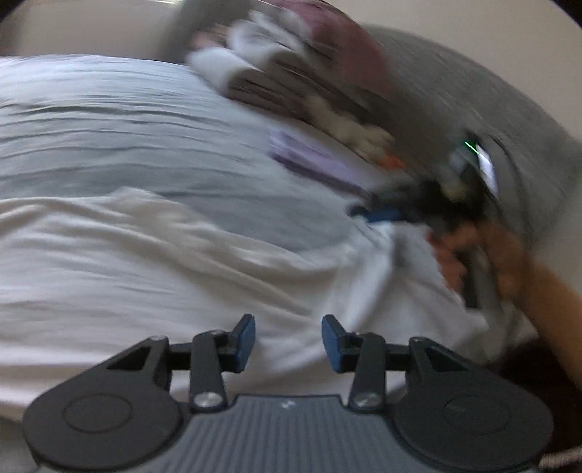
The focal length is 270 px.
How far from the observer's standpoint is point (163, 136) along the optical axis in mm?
347

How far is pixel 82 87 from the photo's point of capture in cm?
41.0

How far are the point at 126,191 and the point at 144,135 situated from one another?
0.17 m

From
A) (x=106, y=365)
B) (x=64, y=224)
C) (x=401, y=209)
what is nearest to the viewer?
(x=106, y=365)

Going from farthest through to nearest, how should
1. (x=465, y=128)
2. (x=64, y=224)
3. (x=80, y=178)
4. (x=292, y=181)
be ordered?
(x=465, y=128) > (x=292, y=181) > (x=80, y=178) > (x=64, y=224)

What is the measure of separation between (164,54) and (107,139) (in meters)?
2.20

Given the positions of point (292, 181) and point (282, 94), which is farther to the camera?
point (282, 94)

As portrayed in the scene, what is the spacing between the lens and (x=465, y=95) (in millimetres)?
794

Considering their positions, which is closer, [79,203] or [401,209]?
[79,203]

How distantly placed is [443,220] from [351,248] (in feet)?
0.39

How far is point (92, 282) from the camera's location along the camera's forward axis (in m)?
0.14

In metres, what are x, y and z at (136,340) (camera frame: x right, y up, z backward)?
(-0.083, -0.047, -0.128)

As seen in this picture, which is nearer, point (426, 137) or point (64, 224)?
point (64, 224)

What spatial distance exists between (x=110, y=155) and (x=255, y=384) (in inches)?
11.52

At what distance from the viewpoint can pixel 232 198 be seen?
293 millimetres

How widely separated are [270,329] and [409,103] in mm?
1181

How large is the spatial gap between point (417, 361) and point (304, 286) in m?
0.16

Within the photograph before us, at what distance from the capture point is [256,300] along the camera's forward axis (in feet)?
0.63

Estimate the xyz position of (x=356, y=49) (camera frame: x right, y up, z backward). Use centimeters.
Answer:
(22.1, 66.2, -66.5)

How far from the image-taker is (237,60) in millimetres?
779

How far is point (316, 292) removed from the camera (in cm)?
23.0

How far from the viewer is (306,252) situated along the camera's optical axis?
0.906 feet

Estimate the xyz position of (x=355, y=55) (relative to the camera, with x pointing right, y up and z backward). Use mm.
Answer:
(219, 644, -679)
